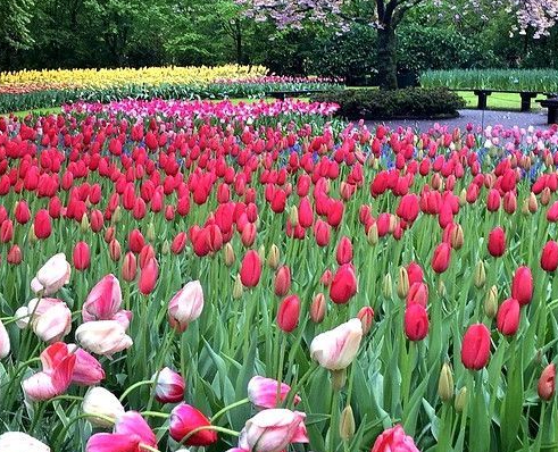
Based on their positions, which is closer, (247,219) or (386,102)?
(247,219)

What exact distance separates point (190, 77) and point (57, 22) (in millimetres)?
8716

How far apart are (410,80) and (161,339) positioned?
1848 cm

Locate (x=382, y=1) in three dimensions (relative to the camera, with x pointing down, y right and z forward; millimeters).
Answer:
(-4154, 1914, 14167)

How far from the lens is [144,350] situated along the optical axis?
1.95 meters

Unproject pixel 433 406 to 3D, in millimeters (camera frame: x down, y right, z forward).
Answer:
(427, 367, 1850)

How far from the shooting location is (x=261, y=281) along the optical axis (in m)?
2.37

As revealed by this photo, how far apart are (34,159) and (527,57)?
79.2ft

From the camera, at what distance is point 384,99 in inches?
487

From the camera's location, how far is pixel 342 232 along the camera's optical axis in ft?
10.5

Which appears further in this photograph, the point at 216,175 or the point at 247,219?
the point at 216,175

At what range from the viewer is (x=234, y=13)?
2421 centimetres

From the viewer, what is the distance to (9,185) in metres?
3.31

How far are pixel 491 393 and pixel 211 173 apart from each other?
2103 millimetres

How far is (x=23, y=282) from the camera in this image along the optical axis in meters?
2.51

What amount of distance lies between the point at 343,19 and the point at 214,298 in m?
15.5

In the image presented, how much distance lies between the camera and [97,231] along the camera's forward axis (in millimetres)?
2599

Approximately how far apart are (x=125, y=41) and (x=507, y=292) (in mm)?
25376

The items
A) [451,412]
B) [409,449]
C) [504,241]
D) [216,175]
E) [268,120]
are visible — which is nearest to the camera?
[409,449]

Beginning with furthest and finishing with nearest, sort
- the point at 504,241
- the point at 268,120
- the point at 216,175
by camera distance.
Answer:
the point at 268,120, the point at 216,175, the point at 504,241

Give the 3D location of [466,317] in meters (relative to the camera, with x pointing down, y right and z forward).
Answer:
(0.26, 0.54, 2.23)

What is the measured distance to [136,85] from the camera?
16831 mm

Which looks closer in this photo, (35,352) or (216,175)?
(35,352)
